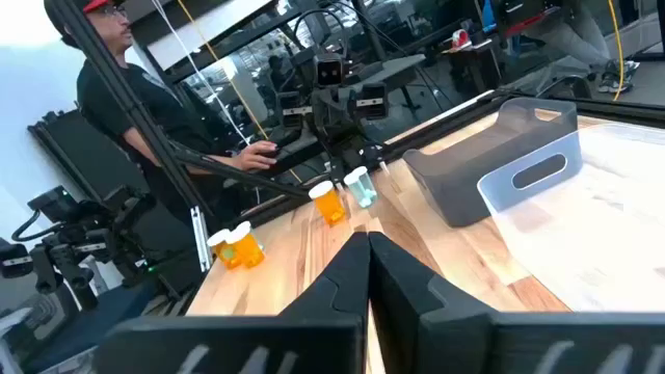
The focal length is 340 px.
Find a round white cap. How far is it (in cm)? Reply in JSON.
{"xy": [243, 229], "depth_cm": 59.6}
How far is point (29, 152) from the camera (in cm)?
241.0
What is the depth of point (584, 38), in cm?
247.1
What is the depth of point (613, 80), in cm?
241.4
